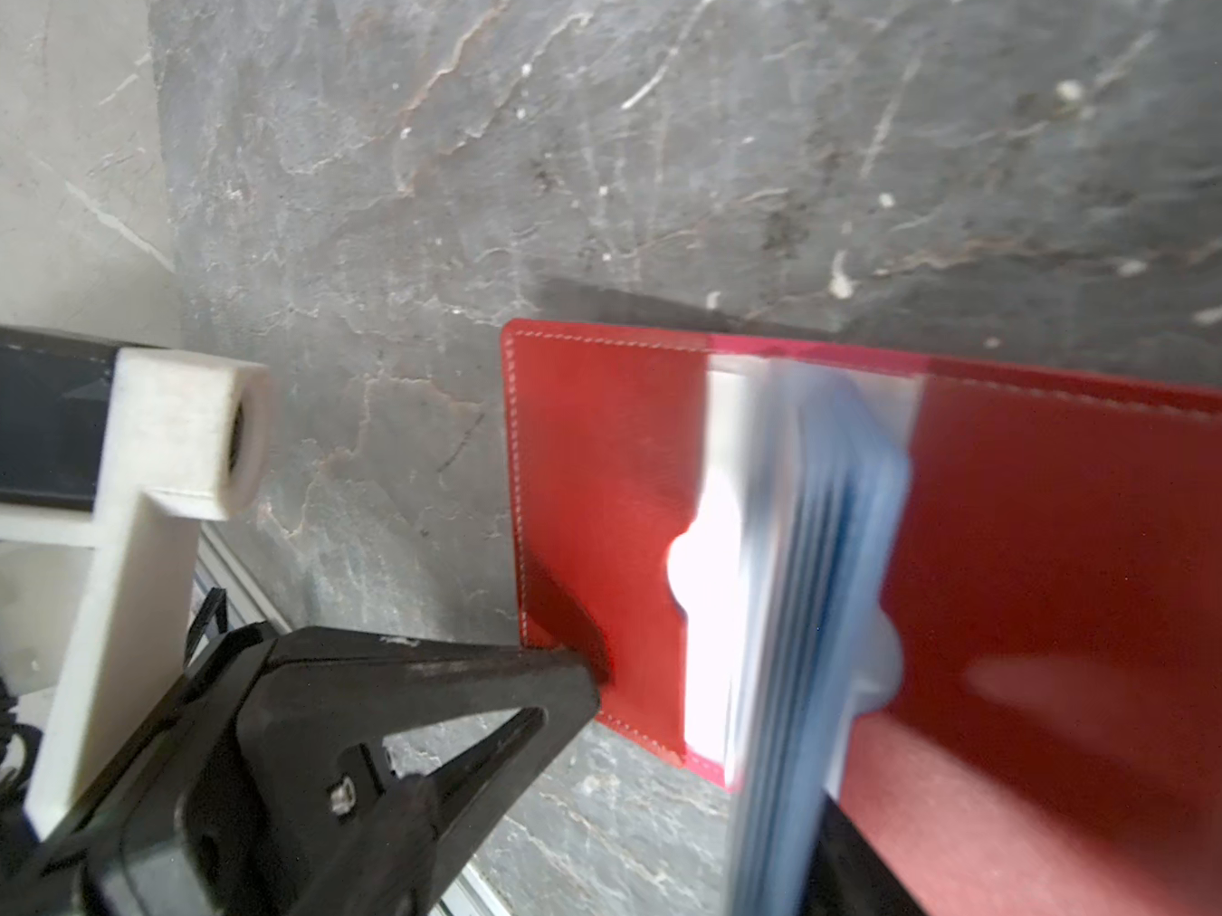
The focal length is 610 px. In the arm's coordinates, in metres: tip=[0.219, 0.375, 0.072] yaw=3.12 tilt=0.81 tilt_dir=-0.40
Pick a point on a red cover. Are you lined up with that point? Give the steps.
Red cover: at (1163, 572)
Going straight down, the gripper lands at: (788, 657)
Offset right in the image ≈ 0.059 m
Offset up in the image ≈ 0.036 m
Image right, in the arm's axes = (cos(yaw), sin(yaw)) = (cos(3.12), sin(3.12)) = (-1.000, 0.022)
Image up, in the arm's axes = (-sin(yaw), cos(yaw)) = (-0.022, -1.000)
Move = offset right × image right + offset up × image up = 0.059 × (-1.000, 0.022) + 0.036 × (-0.022, -1.000) = (-0.060, -0.035) m
Goal = tip + move = (0.219, 0.375) + (-0.060, -0.035) = (0.159, 0.340) m
Length of the move = √((-0.060)² + (-0.035)²) = 0.069 m
Lined up (within 0.02 m)? 0.069 ≥ 0.02, so no
